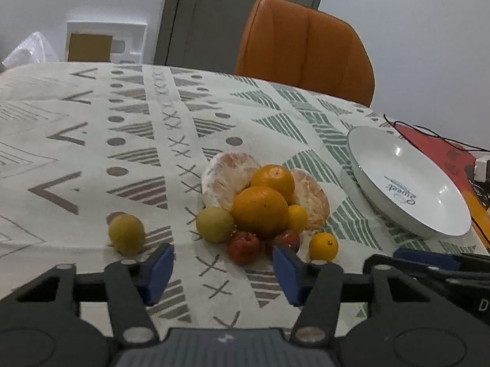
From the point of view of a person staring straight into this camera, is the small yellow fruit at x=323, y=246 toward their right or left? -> Left
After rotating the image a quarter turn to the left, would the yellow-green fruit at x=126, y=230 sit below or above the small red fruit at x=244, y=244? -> Below
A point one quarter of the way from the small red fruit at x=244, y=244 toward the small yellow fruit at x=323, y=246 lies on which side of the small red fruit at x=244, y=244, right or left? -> Right
